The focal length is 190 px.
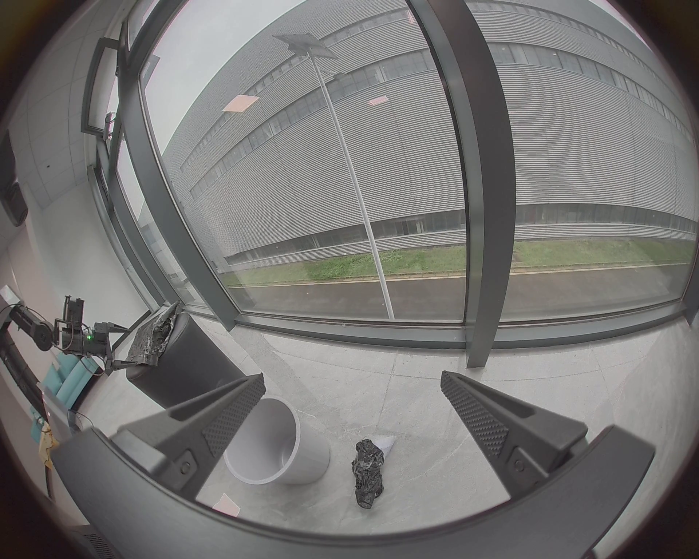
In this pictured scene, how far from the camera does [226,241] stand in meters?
0.860

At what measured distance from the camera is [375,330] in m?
0.773

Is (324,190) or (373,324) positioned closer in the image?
(324,190)

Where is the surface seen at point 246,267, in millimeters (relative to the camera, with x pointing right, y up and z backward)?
(-542, 69, -917)

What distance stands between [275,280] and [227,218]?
377mm

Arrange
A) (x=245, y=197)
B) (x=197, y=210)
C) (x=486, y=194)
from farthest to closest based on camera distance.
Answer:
(x=197, y=210) > (x=245, y=197) > (x=486, y=194)

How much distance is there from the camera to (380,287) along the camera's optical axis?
68.6cm

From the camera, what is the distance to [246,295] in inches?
42.87

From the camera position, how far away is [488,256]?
345 mm

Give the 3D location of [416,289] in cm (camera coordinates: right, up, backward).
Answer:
(23.6, -3.2, -63.6)

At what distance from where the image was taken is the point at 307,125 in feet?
1.457

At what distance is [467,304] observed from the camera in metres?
0.562

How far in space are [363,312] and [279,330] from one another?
53.4 centimetres

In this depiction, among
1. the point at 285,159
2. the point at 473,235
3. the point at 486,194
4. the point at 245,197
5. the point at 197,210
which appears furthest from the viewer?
the point at 197,210

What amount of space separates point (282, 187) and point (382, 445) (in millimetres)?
850

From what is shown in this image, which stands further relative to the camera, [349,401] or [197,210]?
[197,210]

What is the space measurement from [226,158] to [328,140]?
458mm

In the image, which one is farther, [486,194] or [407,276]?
[407,276]

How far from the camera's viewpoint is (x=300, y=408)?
614 millimetres

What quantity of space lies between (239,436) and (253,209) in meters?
0.777

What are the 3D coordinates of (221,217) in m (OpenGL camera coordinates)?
(-0.613, 0.304, -0.774)

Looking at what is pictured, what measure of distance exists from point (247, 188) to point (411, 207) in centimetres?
60.7

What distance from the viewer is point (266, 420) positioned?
17.91 inches
